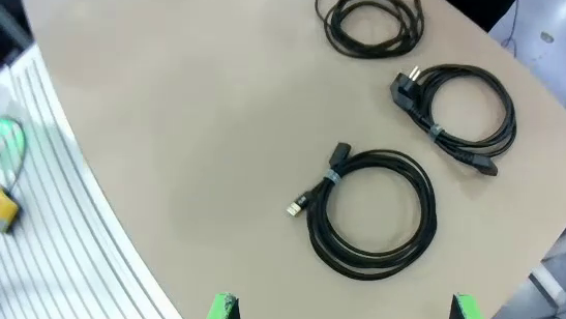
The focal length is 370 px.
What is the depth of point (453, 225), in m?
0.442
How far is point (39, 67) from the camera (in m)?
0.685
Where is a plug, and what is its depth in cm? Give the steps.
Pixel: (406, 91)
Edges: (390, 89), (419, 90)
Span in the image = √((419 - 390)² + (90 - 89)²) = 29 px
Physical span ≈ 3.8 cm
Distance = focal length · physical span / span in the image = 370 · 3.8 / 29 = 48.5 cm
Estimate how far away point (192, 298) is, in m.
0.414
